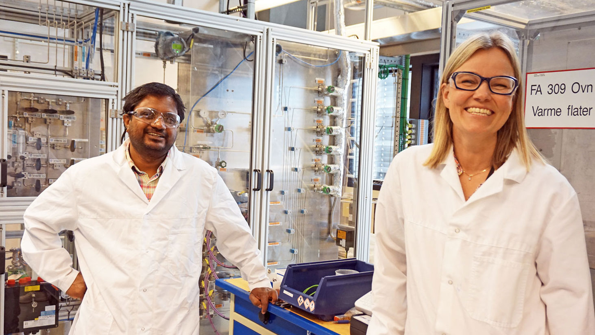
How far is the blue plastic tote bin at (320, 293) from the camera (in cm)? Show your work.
Edges: (278, 295), (371, 285)
True size ≈ 34.9 cm
Apparent size = √((371 − 278)² + (295 − 285)²) = 94 px
Focal length ≈ 530 px
Depth = focal length × true size ÷ apparent size = 530 × 34.9 ÷ 94 = 196.8 cm
